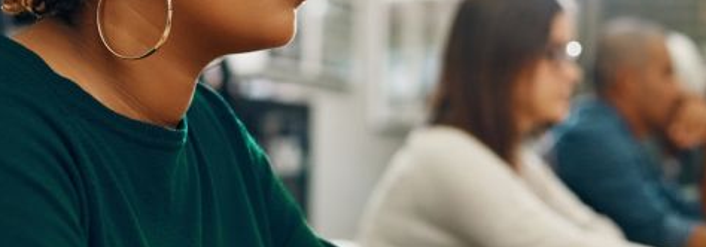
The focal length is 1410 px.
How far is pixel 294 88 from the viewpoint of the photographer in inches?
212

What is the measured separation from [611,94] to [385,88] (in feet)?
10.1

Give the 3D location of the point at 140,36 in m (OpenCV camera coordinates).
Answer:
(-0.16, -0.07, 1.07)

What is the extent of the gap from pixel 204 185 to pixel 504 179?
1170 mm

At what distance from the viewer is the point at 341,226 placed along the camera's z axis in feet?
19.7

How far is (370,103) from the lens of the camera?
640cm

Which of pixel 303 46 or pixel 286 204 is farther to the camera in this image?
pixel 303 46

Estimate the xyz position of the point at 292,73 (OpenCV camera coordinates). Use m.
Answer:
(-0.22, -0.19, 5.30)

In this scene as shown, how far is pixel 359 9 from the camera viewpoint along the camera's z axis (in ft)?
20.3

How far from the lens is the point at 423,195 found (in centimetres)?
234

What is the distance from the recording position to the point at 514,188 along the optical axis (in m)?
2.27

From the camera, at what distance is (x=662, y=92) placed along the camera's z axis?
3617mm

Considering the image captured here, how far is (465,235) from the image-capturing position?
2.31 meters

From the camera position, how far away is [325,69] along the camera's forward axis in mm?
5745

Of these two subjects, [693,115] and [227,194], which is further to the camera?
[693,115]

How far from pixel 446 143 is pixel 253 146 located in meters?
1.06

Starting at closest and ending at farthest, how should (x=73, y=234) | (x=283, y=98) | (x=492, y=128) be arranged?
(x=73, y=234) < (x=492, y=128) < (x=283, y=98)

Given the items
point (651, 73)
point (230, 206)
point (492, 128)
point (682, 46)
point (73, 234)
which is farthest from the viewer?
point (682, 46)

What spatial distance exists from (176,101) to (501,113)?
1.45 metres

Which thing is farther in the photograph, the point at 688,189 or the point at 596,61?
the point at 688,189

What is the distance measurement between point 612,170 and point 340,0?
9.38 ft

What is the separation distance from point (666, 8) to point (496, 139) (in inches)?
347

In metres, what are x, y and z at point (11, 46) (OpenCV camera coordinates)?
(-0.23, -0.05, 0.98)
